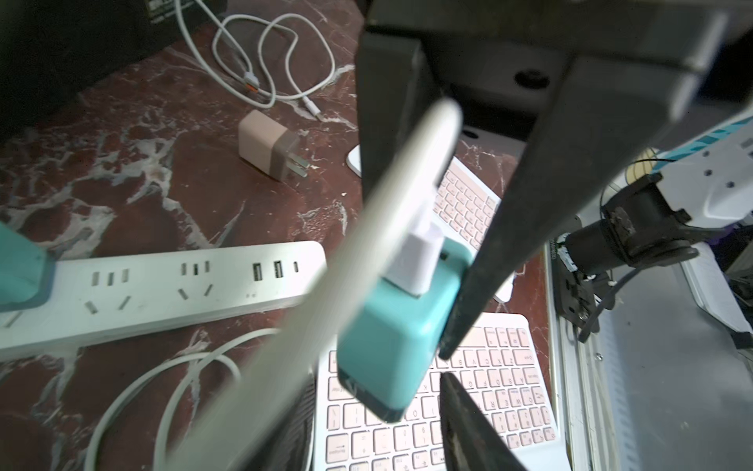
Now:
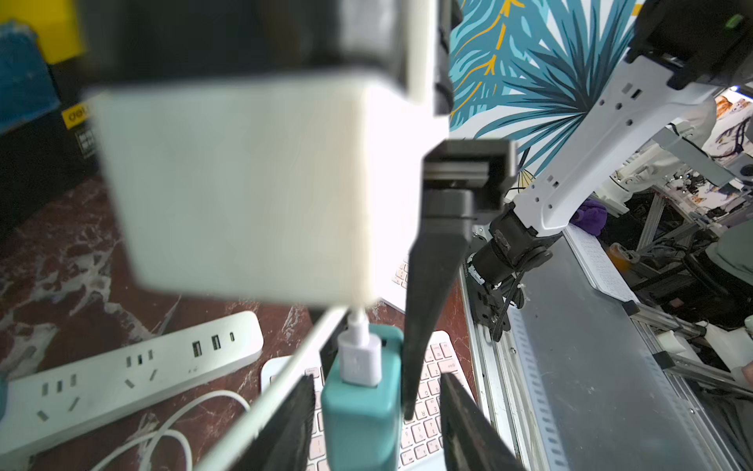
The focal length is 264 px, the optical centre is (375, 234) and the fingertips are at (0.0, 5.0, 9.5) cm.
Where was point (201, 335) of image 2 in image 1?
[262, 257]
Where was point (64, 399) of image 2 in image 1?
[114, 295]
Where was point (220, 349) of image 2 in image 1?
[282, 278]
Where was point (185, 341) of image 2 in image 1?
[245, 260]
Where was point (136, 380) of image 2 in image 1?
[190, 292]
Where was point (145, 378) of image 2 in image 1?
[199, 292]
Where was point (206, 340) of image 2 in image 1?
[268, 264]
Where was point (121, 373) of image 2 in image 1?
[175, 279]
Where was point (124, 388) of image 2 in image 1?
[177, 298]
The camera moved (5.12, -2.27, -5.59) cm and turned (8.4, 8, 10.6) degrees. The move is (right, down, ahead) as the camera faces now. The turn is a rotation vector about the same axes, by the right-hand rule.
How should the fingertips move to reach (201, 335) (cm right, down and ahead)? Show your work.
Match in image 1: (262, 257)
Lens distortion: small
Without the rotation = (262, 257) rotated by (-8.4, -8, -10.6) degrees = (222, 326)
Disparity in x = 222 − 201 = 21 px
Pixels from centre = 222 − 375 = -153 px
Depth = (focal length × move right − pixels from centre × move ahead) ÷ disparity = (264 × 5.12 − (-153) × (-5.59)) ÷ 21 = (1351.68 − 855.27) ÷ 21 = 496.41 ÷ 21 = 23.6 cm
Right of the camera ≈ -15.6 cm
Down from the camera ≈ 8.5 cm
From the fingertips = (right, down, depth) − fingertips = (-15.6, 8.5, 23.6) − (0.0, 5.0, 9.5) = (-15.6, 3.5, 14.1) cm
Between the fingers? no
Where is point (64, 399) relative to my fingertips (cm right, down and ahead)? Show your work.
Match in image 1: (114, 295)
Lens distortion: small
Without the rotation = (114, 295) rotated by (-8.4, -8, -10.6) degrees = (31, 417)
Disparity in x = 31 − 64 = -33 px
Pixels from centre = 31 − 375 = -344 px
Depth = (focal length × move right − pixels from centre × move ahead) ÷ disparity = (264 × 5.12 − (-344) × (-5.59)) ÷ (-33) = (1351.68 − 1922.96) ÷ (-33) = -571.28 ÷ (-33) = 17.3 cm
Right of the camera ≈ -20.5 cm
Down from the camera ≈ 10.2 cm
From the fingertips = (right, down, depth) − fingertips = (-20.5, 10.2, 17.3) − (0.0, 5.0, 9.5) = (-20.5, 5.2, 7.8) cm
Between the fingers? no
